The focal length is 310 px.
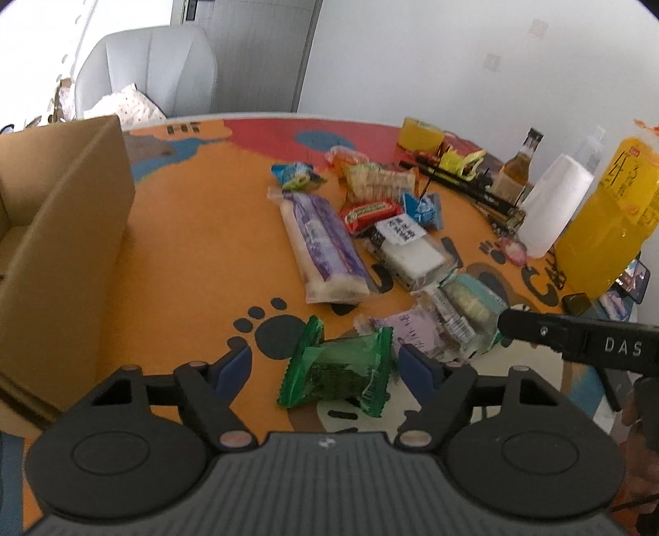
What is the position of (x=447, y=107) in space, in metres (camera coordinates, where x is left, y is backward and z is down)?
(-0.405, -0.862, -0.568)

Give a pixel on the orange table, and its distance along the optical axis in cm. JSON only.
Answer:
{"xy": [185, 231], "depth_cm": 24.6}

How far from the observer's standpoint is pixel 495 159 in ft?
2.228

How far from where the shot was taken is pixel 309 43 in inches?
60.64

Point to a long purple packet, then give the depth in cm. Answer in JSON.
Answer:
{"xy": [321, 243], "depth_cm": 22.5}

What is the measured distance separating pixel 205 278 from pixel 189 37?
0.958 meters

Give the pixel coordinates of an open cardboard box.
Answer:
(58, 248)

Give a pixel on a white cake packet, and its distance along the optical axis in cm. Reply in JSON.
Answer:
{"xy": [412, 252], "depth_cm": 25.8}

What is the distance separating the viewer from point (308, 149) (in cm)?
41.2

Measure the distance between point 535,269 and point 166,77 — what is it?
1087 millimetres

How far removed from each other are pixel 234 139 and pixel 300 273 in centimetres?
26.6

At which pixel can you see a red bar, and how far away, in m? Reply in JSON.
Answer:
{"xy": [371, 212], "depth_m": 0.287}

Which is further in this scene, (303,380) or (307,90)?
(307,90)

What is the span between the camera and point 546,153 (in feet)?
1.981

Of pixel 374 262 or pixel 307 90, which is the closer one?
pixel 374 262

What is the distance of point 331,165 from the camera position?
1.262ft

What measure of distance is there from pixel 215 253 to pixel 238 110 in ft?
6.215

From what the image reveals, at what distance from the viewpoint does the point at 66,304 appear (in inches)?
4.24

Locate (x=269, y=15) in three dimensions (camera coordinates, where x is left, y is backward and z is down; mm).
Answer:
(335, -1311, -1549)

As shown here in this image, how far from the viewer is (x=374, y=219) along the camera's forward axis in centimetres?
28.7

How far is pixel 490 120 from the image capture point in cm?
73.5

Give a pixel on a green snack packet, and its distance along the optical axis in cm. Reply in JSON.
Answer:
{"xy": [342, 371], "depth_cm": 15.9}

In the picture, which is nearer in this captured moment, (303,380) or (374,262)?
(303,380)
